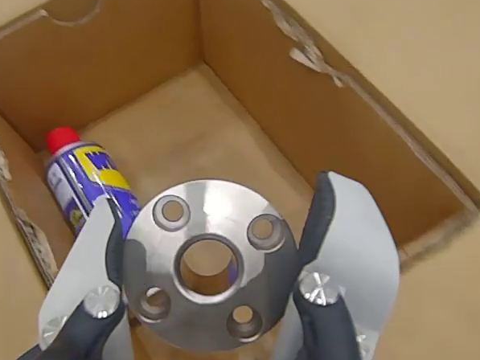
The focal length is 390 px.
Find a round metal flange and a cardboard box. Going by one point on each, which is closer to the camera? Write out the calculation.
Round metal flange: at (192, 308), depth: about 11.5 cm
Cardboard box: at (327, 23), depth: about 25.3 cm
Compare the depths: 11.5 < 25.3
Closer: round metal flange
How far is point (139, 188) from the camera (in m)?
0.399
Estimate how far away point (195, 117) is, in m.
0.422
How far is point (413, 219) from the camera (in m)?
0.264
